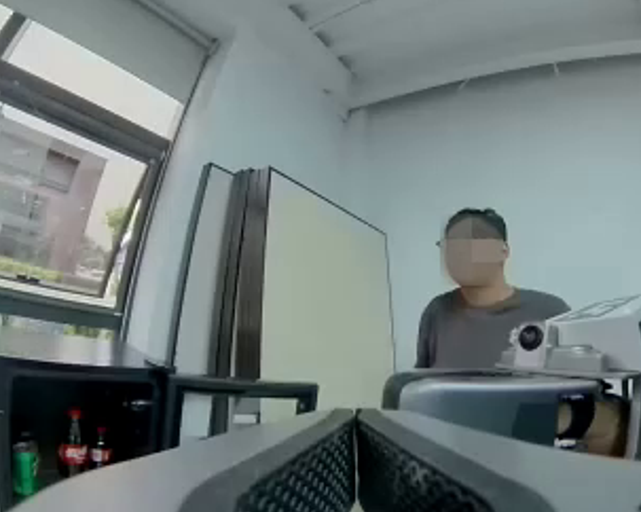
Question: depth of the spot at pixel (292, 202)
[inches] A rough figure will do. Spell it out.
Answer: fifty-three inches

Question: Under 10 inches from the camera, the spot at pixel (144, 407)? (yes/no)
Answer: no

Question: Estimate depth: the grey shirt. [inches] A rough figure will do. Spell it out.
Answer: thirty-three inches

